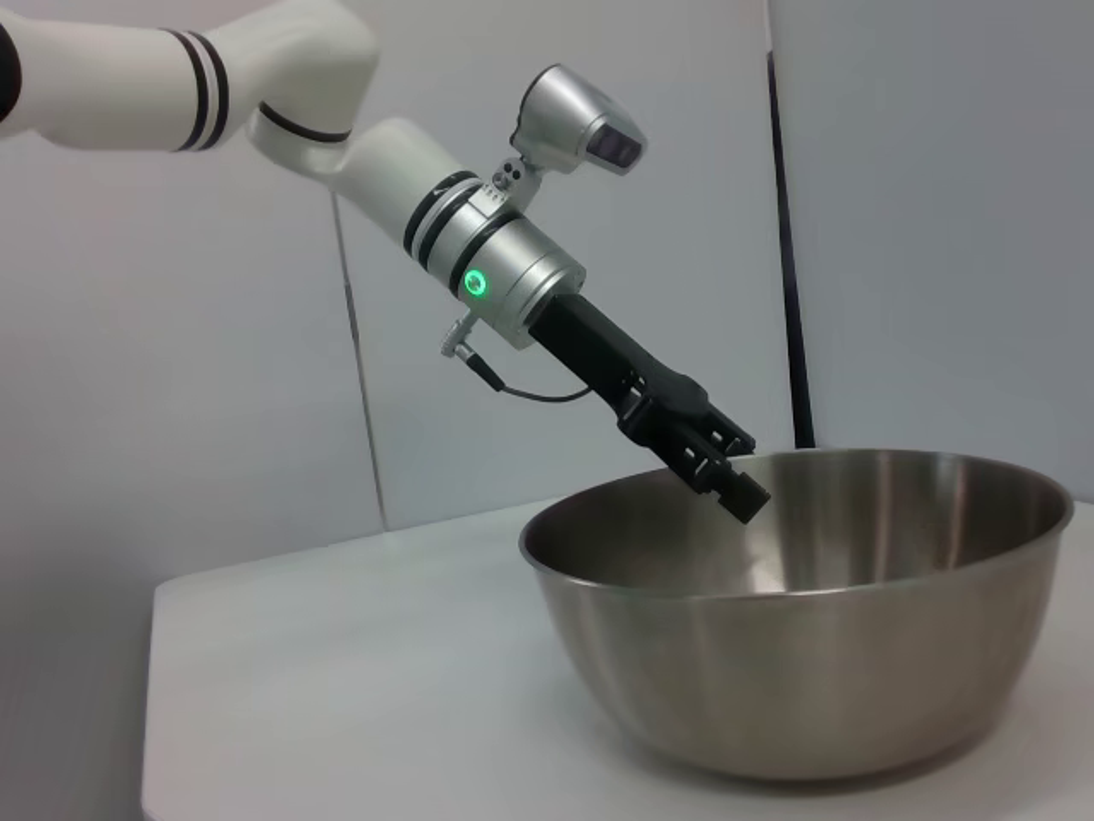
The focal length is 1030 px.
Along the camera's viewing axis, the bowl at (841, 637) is 37.1 centimetres out.
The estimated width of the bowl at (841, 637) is 19.7 centimetres.
